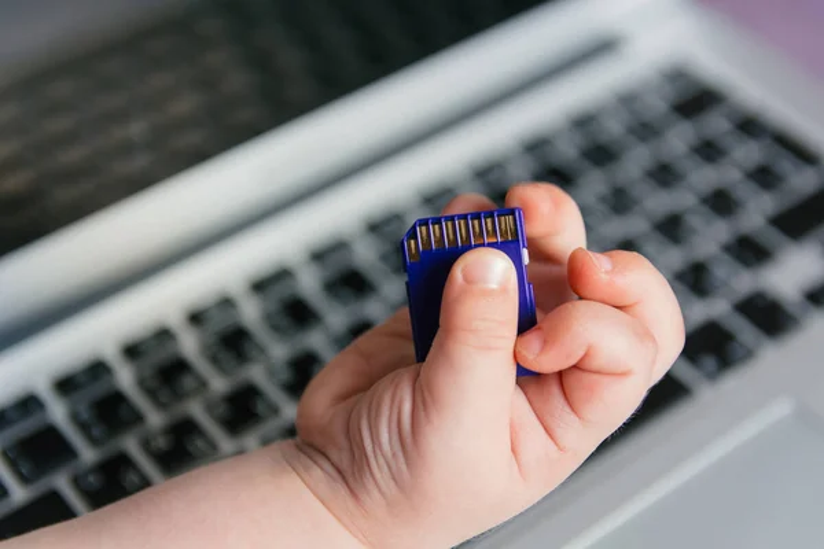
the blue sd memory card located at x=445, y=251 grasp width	28mm.
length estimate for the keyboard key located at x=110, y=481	15mm.
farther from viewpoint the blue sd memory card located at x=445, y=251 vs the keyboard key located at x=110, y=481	The keyboard key.
